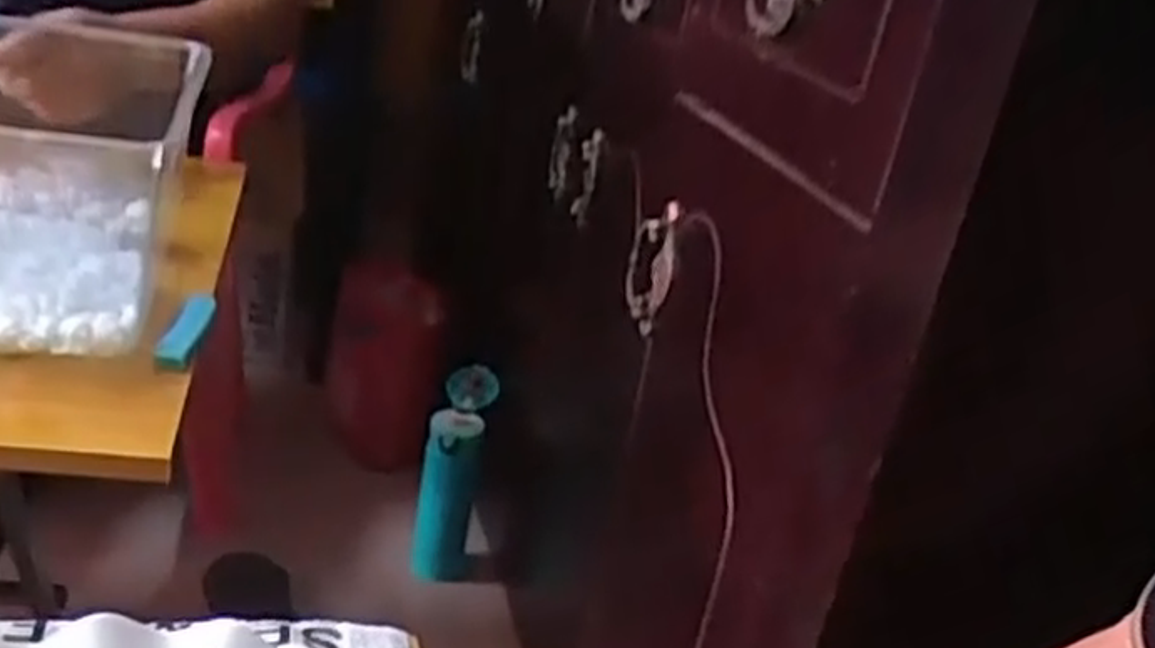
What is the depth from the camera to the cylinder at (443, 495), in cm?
141.7
